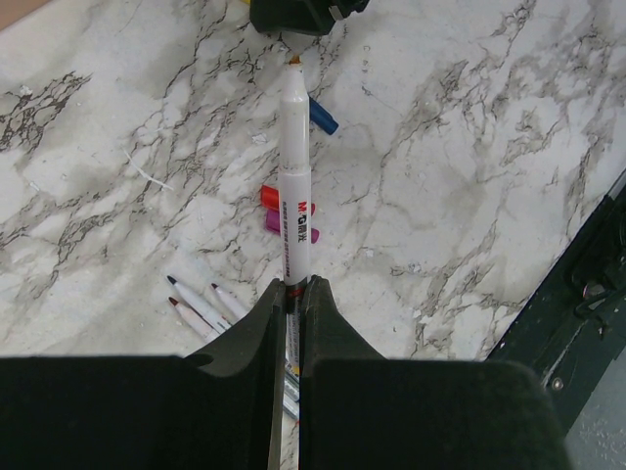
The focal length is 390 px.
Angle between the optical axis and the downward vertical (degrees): 19
